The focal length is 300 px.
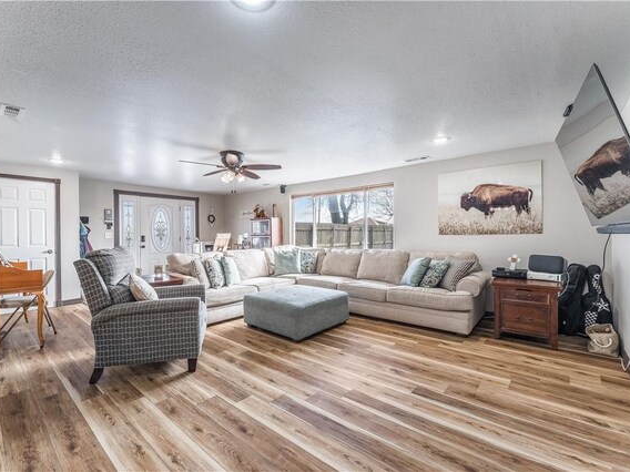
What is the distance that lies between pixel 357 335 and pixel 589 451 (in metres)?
2.05

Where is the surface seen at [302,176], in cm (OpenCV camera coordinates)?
(-25, -109, 561)

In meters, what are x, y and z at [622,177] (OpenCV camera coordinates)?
(1.65, -0.31, 1.69)

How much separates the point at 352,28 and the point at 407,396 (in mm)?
2317

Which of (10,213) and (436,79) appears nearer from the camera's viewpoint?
(436,79)

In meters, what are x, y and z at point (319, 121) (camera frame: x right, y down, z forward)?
(0.04, -1.09, 2.89)

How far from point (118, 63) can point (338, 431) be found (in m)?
2.59

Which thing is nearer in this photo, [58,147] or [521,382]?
[521,382]

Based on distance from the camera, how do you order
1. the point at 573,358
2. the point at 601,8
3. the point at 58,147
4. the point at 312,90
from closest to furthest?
the point at 601,8 < the point at 312,90 < the point at 573,358 < the point at 58,147

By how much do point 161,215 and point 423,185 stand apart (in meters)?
5.59

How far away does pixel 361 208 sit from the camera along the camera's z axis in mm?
5607

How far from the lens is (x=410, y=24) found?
62.0 inches

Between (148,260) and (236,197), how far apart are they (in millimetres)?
2563

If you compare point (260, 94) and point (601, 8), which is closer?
point (601, 8)

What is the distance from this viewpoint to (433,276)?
3876mm

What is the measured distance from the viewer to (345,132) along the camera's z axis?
322 cm

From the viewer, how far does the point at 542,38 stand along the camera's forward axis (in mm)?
1720

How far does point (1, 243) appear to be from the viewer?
421 cm

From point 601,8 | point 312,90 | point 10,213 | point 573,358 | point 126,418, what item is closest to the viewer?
point 601,8

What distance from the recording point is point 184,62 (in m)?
1.86

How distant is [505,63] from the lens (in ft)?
6.46

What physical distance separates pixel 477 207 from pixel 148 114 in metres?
4.06

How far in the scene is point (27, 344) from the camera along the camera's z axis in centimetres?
306
